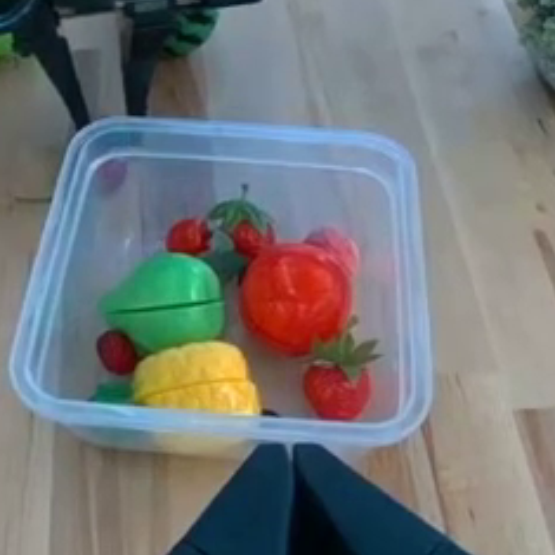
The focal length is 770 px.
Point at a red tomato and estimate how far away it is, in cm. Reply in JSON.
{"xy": [296, 284], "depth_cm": 36.1}
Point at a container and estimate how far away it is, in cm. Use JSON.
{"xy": [149, 166], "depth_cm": 39.7}
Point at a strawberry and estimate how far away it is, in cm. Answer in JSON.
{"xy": [338, 381], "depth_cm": 35.7}
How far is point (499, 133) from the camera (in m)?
0.479
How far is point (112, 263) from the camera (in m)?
0.413
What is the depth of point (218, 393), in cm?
32.9
